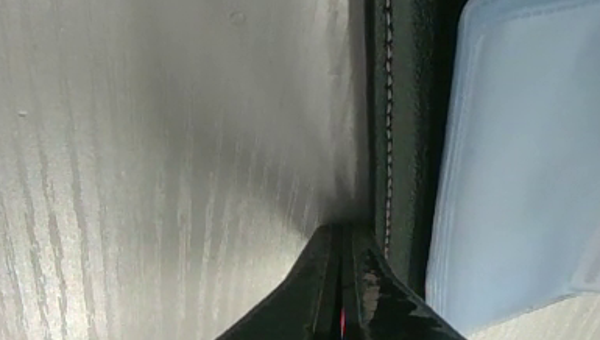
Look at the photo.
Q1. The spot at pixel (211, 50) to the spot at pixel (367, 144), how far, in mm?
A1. 37 mm

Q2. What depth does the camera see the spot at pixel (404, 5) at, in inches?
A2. 4.4 in

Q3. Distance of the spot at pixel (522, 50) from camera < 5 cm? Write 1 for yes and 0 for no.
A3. 0

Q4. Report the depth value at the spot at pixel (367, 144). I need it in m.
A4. 0.134 m

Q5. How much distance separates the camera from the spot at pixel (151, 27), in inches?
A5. 4.3 in

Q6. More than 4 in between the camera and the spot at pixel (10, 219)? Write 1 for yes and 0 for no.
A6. 1

